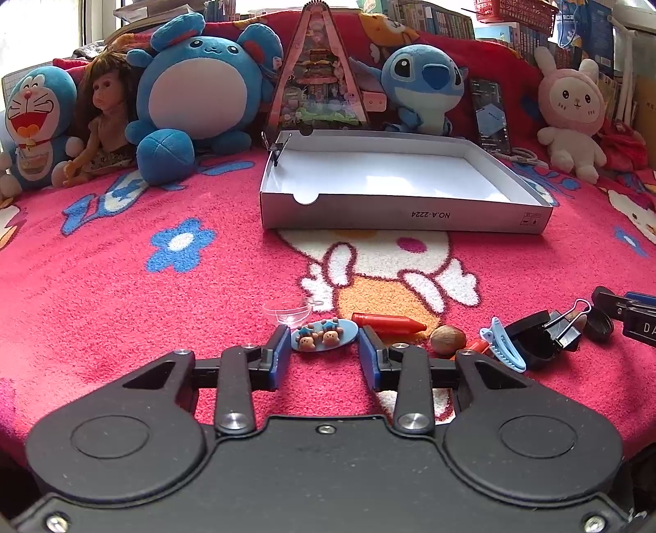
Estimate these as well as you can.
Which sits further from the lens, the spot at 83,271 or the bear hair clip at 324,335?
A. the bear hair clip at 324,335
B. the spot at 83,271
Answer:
B. the spot at 83,271
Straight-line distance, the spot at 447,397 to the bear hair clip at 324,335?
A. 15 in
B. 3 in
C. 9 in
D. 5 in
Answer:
B. 3 in
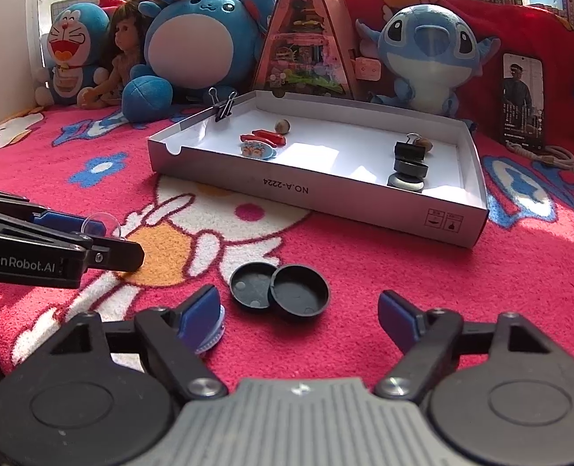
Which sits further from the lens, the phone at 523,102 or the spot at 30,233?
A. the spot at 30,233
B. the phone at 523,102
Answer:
B. the phone at 523,102
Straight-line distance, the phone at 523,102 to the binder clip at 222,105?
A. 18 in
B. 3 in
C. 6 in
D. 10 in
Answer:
A. 18 in
